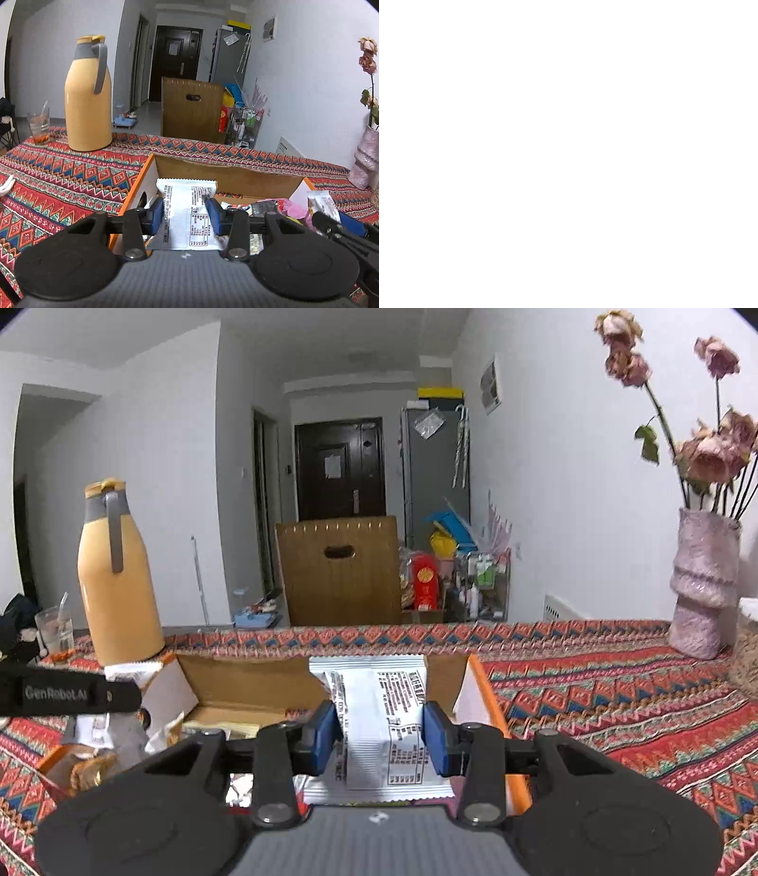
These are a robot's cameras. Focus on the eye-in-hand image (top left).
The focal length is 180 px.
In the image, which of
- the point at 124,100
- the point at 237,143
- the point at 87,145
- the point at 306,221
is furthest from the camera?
the point at 124,100

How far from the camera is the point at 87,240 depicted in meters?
0.061

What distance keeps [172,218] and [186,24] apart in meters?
4.806

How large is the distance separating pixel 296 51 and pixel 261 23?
48.04 inches

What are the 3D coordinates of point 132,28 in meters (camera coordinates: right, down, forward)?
(-0.937, -2.225, 2.325)

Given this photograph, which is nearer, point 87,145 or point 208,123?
point 87,145

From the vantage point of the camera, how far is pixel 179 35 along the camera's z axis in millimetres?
3701

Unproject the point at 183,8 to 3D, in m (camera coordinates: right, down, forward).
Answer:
(-0.085, -3.634, 3.159)

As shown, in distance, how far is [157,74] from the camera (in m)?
4.213

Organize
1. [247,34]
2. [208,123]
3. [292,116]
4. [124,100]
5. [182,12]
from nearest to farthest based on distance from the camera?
1. [208,123]
2. [292,116]
3. [247,34]
4. [124,100]
5. [182,12]

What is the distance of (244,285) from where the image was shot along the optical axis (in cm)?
4.2

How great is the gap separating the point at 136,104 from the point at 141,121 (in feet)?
2.854

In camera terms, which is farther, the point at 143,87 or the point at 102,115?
the point at 143,87

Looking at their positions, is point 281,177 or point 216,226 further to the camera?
point 281,177

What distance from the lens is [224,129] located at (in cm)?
184.4

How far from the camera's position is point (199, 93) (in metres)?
1.029

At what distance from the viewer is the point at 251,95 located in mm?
2222

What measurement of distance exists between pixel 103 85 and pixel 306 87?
1342 mm

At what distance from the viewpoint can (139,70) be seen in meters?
3.416

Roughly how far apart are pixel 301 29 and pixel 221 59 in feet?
5.424

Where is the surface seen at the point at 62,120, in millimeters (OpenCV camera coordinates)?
(-2181, -664, 2506)

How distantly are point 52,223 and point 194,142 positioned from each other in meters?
0.444

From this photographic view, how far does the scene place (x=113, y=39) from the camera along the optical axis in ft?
6.450
